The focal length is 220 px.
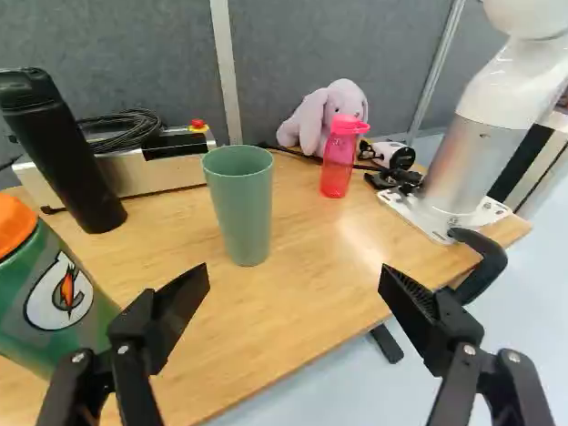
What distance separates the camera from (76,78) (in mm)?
493

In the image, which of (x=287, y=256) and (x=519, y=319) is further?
(x=519, y=319)

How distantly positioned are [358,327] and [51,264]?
0.991 feet

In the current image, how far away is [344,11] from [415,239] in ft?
2.23

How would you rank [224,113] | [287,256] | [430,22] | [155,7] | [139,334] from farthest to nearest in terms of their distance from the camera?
1. [430,22]
2. [224,113]
3. [155,7]
4. [287,256]
5. [139,334]

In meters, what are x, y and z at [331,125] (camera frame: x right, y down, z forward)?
(0.094, -0.172, 0.428)

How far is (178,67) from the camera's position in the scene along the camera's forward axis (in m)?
0.56

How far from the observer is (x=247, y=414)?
0.67 metres

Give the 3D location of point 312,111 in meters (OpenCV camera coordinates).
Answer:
(0.073, -0.257, 0.557)

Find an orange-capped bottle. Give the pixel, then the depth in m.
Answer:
(64, 302), 0.156 m

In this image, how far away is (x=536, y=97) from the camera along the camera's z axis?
0.957 feet

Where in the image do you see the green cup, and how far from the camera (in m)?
(240,207), 0.265 m

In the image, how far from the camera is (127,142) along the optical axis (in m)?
0.43

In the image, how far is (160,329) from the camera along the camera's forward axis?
11.9cm

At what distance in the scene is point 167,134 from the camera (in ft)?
1.64

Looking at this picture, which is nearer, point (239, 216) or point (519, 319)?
point (239, 216)

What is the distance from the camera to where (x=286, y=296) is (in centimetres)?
30.5

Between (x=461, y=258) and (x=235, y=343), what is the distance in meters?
0.39

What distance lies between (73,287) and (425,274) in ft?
1.39
